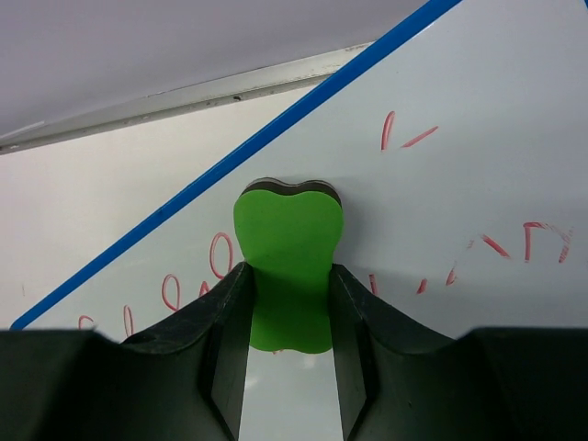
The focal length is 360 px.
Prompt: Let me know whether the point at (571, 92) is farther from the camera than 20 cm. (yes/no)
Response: no

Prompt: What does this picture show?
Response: A dark two-fingered gripper is at a green eraser-like object on a white surface with red marks and a diagonal blue strip.

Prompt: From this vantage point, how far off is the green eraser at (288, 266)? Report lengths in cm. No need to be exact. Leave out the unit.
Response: 14

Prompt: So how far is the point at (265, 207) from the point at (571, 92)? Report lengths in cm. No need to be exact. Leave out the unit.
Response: 11

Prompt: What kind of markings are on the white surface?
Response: Red handwritten strokes and loops

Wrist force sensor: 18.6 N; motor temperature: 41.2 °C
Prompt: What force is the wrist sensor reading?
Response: The wrist force sensor reads 18.6 N.

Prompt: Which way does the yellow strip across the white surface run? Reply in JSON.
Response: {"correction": "the strip is blue, not yellow", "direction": "diagonal, from lower left to upper right"}

